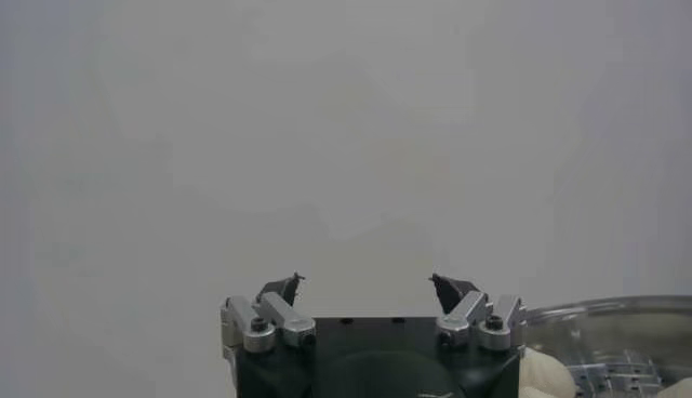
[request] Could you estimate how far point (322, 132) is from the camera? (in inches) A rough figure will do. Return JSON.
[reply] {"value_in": 19}
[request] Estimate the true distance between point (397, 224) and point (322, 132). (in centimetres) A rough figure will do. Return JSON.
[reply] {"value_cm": 16}
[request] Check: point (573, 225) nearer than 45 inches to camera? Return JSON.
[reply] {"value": true}
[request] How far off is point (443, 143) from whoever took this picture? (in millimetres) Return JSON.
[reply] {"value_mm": 485}
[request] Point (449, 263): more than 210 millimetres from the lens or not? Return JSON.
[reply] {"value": true}
